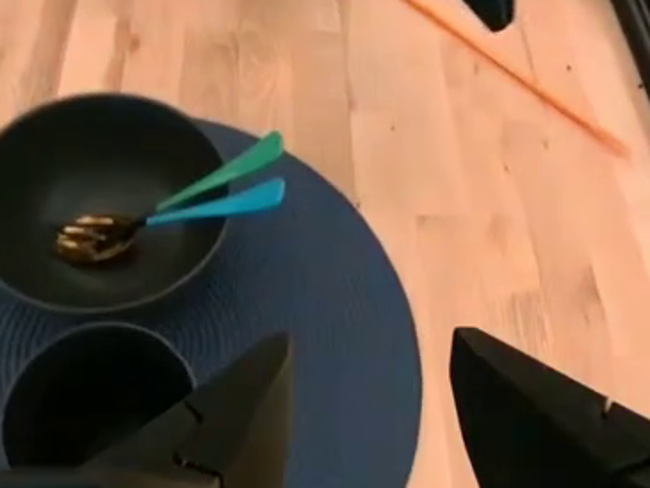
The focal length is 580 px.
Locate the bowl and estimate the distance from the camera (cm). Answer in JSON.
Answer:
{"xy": [27, 170], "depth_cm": 35.7}

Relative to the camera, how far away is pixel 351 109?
492mm

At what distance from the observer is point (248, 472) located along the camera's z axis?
68 mm

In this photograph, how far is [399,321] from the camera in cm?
40.6

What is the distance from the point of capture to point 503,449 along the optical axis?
8.4 cm

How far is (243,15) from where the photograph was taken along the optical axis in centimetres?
52.1

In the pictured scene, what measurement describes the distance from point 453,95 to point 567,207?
0.139 metres

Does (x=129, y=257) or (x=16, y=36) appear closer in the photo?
(x=129, y=257)

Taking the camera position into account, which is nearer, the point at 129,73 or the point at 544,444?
the point at 544,444

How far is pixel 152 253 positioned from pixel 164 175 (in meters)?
0.054

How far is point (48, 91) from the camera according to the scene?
17.63 inches

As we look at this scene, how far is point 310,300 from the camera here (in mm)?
402

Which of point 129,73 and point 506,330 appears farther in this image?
point 129,73

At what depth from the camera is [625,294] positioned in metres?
0.452

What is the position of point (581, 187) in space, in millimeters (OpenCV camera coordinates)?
(218, -48, 495)

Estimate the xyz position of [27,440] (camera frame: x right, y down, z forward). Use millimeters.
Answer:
(-119, 79, 226)

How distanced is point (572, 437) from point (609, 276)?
0.438m

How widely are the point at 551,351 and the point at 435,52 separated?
0.290 m
